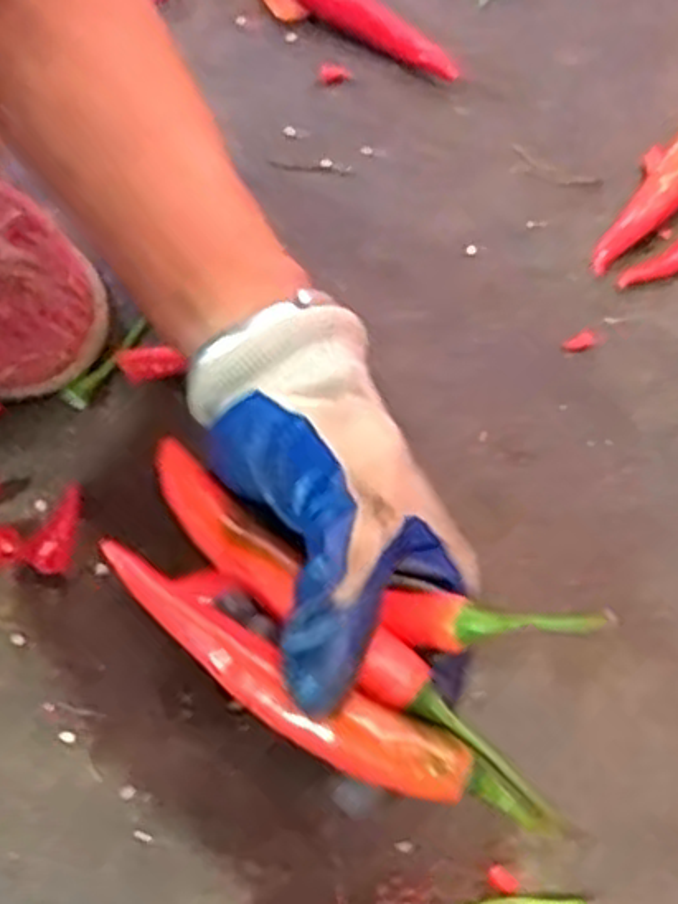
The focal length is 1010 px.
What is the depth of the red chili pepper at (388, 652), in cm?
31.9
